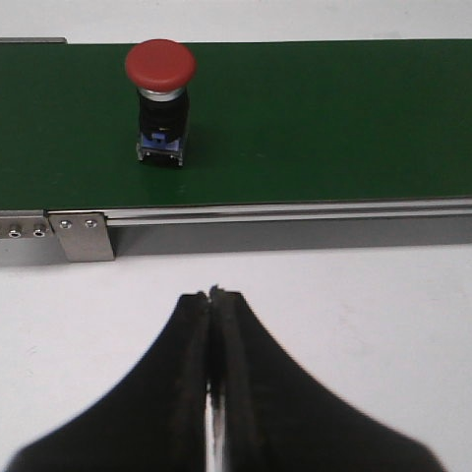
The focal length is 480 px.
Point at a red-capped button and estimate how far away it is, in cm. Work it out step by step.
Position in the image: (159, 64)
Edge pixels: (125, 65), (195, 65)
Span in pixels = 195 - 125 = 70 px
Physical span ≈ 3.9 cm
Depth = focal length × physical span / span in pixels = 480 × 3.9 / 70 = 26.7 cm
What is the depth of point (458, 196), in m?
0.323
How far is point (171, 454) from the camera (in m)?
0.052
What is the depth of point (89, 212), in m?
0.305
